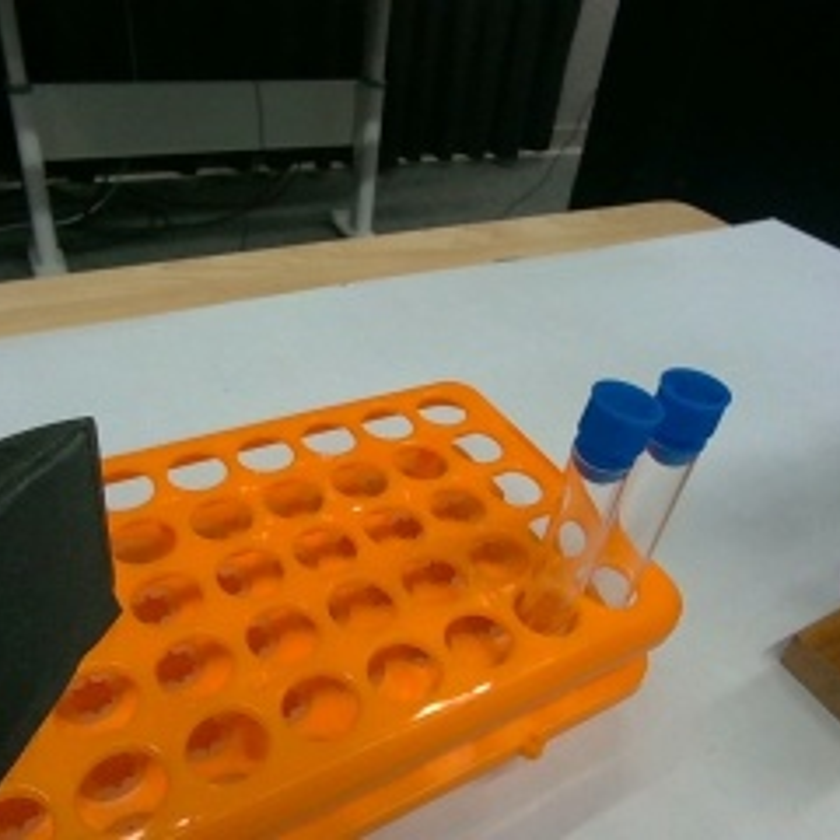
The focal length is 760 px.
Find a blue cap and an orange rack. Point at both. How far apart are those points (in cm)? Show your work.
Blue cap: at (691, 397), depth ≈ 17.3 cm
Orange rack: at (316, 677), depth ≈ 18.3 cm
Offset across the image ≈ 11.0 cm
Depth offset = 18.3 − 17.3 = 1.0 cm
Straight-line distance = √(offset across the image² + depth offset²) = √(11.0² + 1.0²) = 11.0 cm
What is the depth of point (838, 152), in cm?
104.5
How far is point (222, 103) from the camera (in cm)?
164.4
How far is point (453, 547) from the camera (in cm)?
22.2
